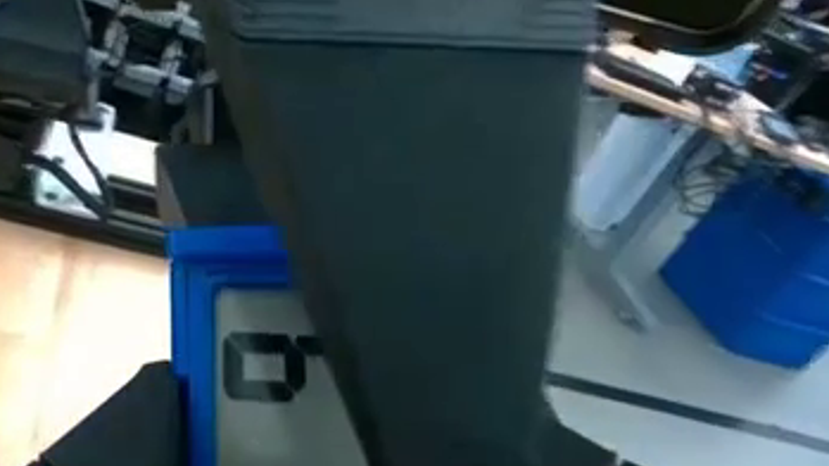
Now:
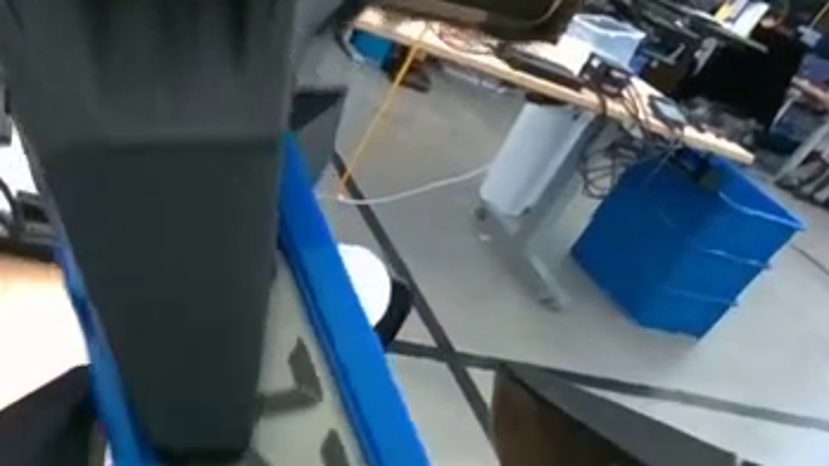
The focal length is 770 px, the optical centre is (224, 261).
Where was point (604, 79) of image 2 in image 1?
[709, 92]
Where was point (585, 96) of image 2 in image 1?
[687, 108]
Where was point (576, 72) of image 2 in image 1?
[678, 83]
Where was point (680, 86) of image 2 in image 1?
[791, 103]
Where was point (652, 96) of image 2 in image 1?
[760, 111]
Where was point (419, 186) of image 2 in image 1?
hidden
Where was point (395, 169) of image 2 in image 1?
hidden
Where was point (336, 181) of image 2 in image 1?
hidden
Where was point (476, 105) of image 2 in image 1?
hidden
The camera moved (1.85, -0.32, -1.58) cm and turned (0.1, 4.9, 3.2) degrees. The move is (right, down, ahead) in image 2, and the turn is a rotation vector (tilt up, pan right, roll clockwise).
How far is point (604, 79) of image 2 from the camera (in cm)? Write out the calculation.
Match in image 1: (709, 92)
Lens distortion: small
Without the rotation = (709, 92) rotated by (-0.1, -4.9, -3.2) degrees = (612, 78)
Shift in x = 612 - 604 = 8 px, too small to triangulate
Depth by eye ≈ 258.4 cm
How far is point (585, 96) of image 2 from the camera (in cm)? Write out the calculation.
Match in image 1: (687, 108)
Lens distortion: small
Without the rotation = (687, 108) rotated by (-0.1, -4.9, -3.2) degrees = (593, 94)
Shift in x = 593 - 585 = 8 px, too small to triangulate
Depth by eye ≈ 247.0 cm
